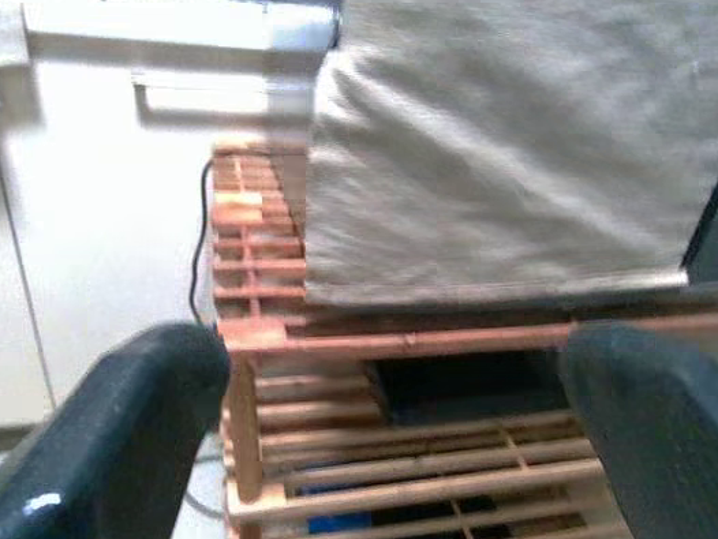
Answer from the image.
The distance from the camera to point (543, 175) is 39 cm.
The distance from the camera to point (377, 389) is 63 cm.
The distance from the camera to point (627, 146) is 39 cm.
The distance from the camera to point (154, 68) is 75 cm.
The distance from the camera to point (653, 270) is 45 cm.
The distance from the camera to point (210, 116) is 79 cm.
